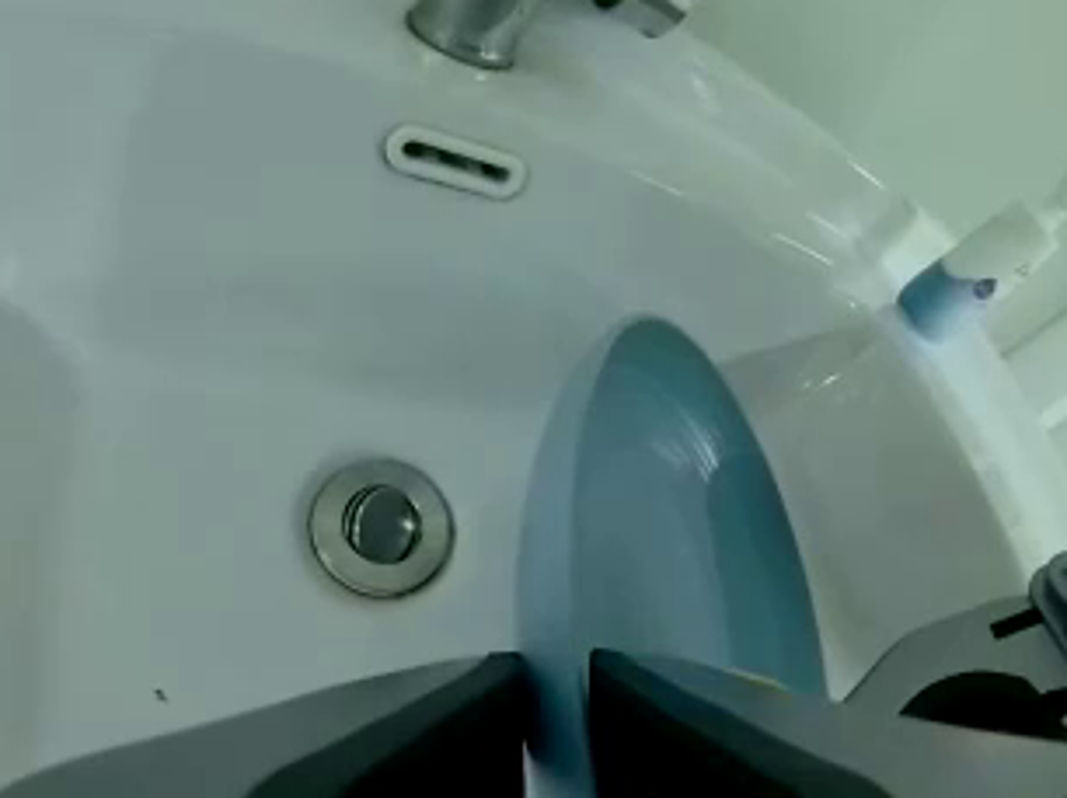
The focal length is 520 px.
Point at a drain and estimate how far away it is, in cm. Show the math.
Position in the image: (381, 531)
Edges: (350, 469), (411, 590)
Span in pixels = sqrt((411 - 350)^2 + (590 - 469)^2) = 136 px
Physical span: about 5.9 cm
Distance = focal length * physical span / span in pixels = 520 * 5.9 / 136 = 22.6 cm
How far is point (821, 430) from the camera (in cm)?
33.5
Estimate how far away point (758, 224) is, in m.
0.25
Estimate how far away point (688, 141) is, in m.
0.26
